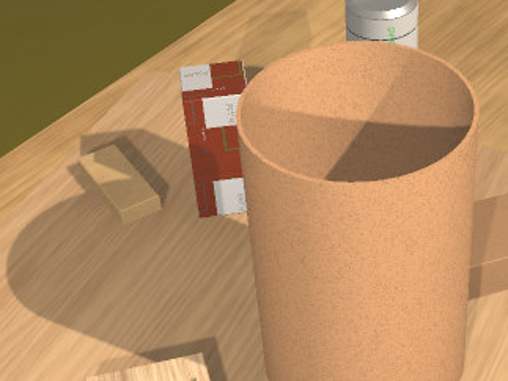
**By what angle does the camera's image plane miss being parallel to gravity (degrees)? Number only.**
40

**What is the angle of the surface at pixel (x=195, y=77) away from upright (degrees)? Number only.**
90

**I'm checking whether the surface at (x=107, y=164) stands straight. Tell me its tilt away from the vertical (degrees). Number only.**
90

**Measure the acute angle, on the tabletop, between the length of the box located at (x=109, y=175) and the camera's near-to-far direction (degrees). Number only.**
26

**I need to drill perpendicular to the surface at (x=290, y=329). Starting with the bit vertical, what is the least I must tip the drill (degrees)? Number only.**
90

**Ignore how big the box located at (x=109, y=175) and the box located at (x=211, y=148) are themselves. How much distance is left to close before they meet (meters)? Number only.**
0.03

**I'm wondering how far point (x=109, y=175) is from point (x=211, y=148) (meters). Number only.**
0.10

